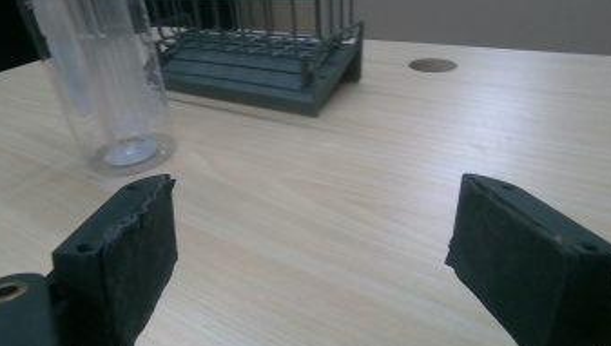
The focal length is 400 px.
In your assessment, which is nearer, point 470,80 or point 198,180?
point 198,180

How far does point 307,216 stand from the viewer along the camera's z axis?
234 mm

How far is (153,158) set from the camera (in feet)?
0.934

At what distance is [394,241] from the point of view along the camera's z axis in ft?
0.700

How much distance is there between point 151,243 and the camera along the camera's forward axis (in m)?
0.080

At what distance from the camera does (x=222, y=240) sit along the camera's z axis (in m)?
0.220

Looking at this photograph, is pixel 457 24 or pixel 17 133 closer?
pixel 17 133

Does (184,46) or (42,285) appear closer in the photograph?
(42,285)

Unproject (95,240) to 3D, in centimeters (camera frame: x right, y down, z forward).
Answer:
(-3.5, 1.1, 6.4)

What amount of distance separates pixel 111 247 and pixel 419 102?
0.335 m

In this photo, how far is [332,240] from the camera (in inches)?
8.54

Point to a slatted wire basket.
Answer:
[267, 38]

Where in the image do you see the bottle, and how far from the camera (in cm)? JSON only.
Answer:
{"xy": [107, 62], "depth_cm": 23.6}

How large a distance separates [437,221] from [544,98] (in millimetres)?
207

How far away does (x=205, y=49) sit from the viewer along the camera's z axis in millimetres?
451

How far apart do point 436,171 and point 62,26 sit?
24.8 cm

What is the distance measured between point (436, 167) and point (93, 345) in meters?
0.242

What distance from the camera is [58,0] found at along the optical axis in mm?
212

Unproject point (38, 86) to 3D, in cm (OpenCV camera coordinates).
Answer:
(-33.3, -10.9, 46.7)
